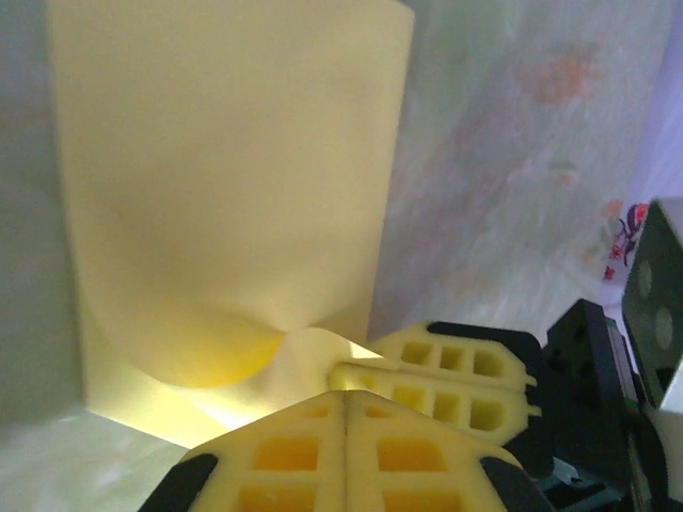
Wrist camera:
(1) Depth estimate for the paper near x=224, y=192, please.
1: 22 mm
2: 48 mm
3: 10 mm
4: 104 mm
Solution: 4
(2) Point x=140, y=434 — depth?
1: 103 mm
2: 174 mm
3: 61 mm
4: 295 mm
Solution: 1
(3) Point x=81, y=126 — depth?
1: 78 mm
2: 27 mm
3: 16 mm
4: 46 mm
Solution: 1
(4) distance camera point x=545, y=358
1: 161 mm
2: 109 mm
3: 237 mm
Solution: 1
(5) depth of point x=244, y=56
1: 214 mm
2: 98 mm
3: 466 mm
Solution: 2
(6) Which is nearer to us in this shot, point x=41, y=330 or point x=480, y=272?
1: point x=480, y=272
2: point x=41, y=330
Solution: 2
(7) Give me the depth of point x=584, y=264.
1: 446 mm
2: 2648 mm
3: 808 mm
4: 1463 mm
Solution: 1
